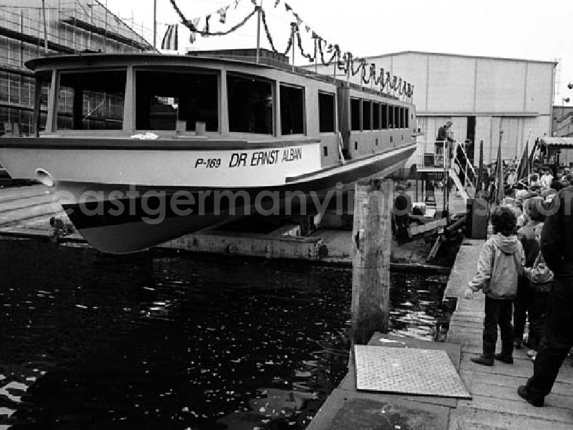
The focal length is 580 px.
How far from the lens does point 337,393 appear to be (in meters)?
4.28

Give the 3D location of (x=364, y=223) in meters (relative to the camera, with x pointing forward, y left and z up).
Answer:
(5.85, -0.79, -0.08)

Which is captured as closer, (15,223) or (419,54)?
(15,223)

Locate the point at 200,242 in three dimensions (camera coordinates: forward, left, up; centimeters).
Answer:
(1180, 174, -56)

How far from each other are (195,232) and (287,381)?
569cm

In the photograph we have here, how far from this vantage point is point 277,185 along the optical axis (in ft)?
30.3

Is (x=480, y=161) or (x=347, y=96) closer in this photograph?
(x=347, y=96)

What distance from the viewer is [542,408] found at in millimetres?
3988

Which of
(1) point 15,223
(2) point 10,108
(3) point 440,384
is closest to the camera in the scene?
(3) point 440,384

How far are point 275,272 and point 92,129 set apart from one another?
4.07m

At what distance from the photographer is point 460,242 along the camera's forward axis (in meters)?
11.6

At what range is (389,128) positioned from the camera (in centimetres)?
1662

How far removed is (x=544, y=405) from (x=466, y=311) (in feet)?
8.45

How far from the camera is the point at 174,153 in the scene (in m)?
7.95

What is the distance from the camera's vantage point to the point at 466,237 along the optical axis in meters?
11.5

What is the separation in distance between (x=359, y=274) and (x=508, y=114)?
3139 centimetres

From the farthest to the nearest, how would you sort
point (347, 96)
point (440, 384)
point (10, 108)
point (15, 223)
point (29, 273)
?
point (10, 108) → point (15, 223) → point (347, 96) → point (29, 273) → point (440, 384)

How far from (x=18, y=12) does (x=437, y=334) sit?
2594cm

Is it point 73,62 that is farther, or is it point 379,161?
point 379,161

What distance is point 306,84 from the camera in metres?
10.5

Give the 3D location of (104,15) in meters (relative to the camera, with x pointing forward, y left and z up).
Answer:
(29.99, 9.36, 10.24)

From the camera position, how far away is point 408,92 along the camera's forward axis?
68.2 feet

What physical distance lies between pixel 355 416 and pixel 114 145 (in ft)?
17.4
